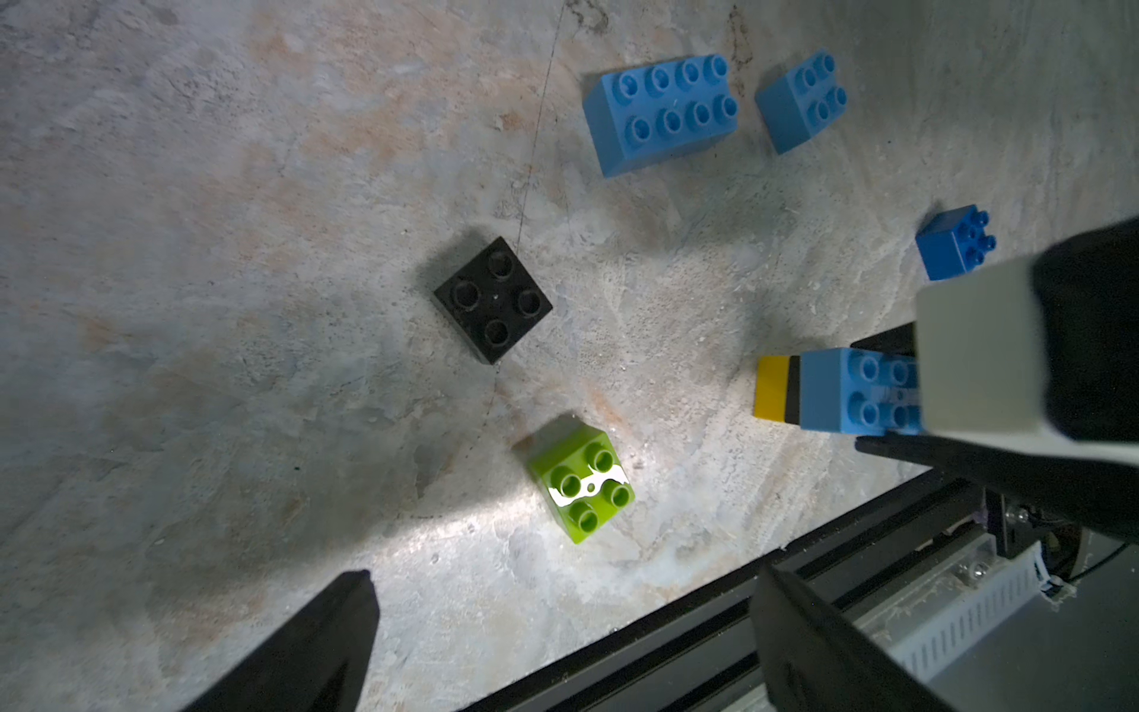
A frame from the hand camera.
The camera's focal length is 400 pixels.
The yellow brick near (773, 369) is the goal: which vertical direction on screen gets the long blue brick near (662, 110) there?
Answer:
Down
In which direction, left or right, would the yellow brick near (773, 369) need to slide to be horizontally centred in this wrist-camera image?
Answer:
Left
